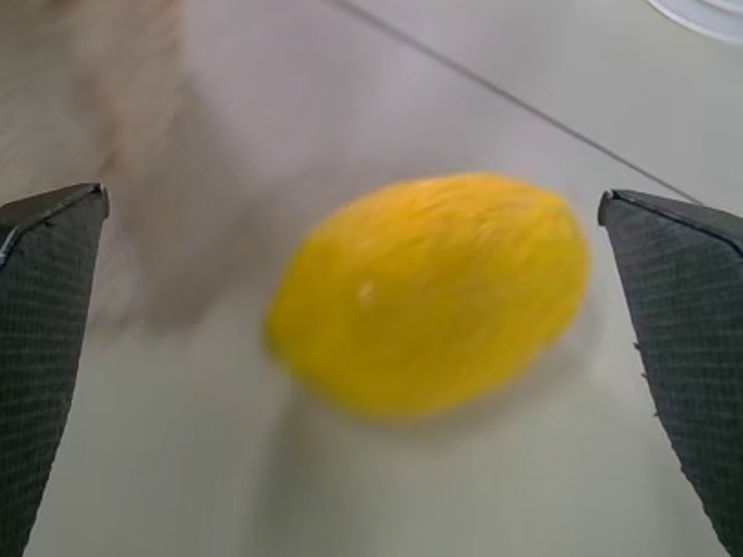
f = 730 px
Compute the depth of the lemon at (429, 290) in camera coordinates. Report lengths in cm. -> 14.2 centimetres
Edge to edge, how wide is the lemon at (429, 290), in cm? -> 4.9 centimetres
